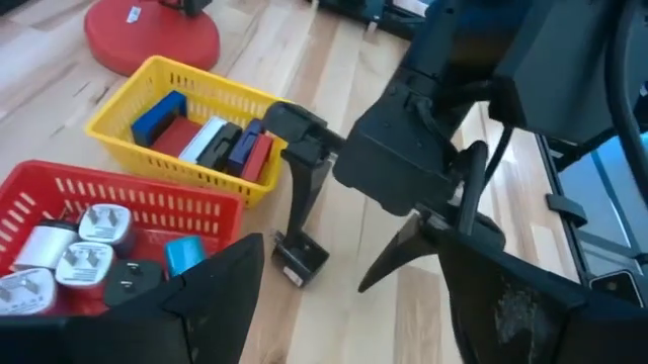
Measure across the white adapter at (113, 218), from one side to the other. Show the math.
Actual span ≈ 2.9 cm
Edge pixels: (103, 242), (119, 205)
Span in the image = √((119 - 103)² + (242 - 205)²) = 40 px
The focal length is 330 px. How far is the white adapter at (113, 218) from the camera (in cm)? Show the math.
Distance = focal length × actual span / span in the image = 330 × 2.9 / 40 = 23.9 cm
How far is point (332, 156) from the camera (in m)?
0.24
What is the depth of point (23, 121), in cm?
30.0
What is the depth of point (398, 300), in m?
0.30
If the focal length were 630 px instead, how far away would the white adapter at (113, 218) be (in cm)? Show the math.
Distance = focal length × actual span / span in the image = 630 × 2.9 / 40 = 45.7 cm
